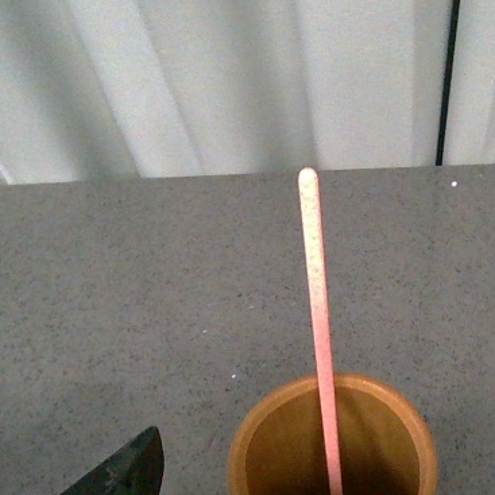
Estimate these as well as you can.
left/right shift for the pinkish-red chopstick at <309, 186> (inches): left: 0.6
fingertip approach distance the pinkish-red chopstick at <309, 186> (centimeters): 10.8
